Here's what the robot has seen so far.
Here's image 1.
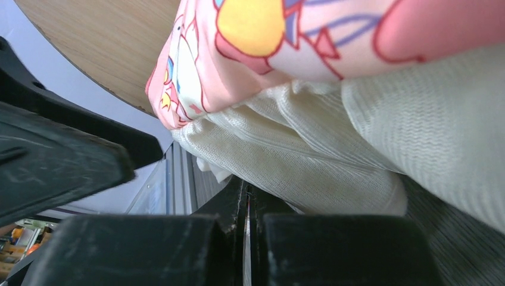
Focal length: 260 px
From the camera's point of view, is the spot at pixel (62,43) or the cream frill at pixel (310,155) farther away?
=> spot at pixel (62,43)
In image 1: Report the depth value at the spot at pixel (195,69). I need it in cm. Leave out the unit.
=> 7.5
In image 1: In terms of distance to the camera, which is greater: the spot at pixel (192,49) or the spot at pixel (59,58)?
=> spot at pixel (59,58)
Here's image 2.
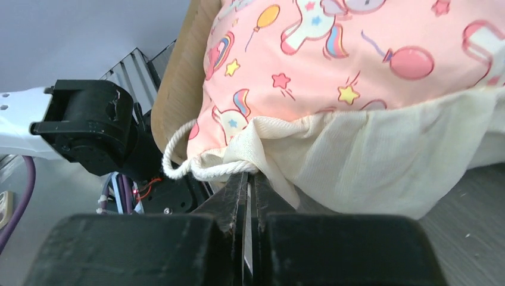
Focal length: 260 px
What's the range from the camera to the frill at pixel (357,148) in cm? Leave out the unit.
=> 12.8
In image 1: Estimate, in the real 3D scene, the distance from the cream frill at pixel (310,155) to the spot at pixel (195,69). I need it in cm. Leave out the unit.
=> 4.4
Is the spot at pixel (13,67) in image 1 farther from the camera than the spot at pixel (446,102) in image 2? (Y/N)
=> Y
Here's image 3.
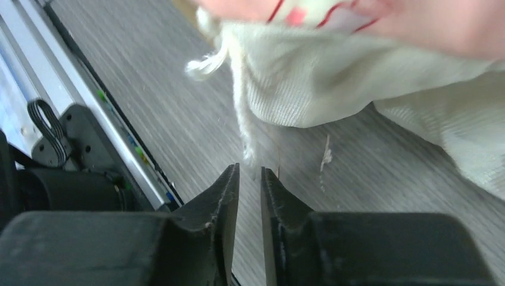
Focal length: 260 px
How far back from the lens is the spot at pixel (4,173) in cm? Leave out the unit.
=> 11.9
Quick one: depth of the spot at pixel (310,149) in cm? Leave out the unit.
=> 17.1
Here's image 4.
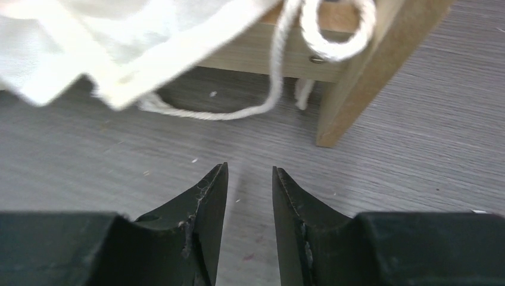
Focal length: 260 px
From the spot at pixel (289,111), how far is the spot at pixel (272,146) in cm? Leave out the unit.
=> 3.4
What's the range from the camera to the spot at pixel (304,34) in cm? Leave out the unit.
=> 9.7
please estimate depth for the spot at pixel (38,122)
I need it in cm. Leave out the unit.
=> 24.0
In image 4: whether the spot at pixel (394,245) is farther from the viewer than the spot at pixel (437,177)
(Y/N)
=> N
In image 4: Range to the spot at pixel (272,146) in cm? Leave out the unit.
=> 21.7
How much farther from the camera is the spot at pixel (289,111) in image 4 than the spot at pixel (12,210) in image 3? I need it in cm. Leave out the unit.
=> 10.7
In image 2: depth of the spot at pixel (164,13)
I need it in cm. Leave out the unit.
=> 52.5
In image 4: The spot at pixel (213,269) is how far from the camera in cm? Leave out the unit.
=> 10.1
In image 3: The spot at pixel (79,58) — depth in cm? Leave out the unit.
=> 25.8
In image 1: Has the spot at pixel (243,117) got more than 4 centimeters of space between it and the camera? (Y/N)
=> Y
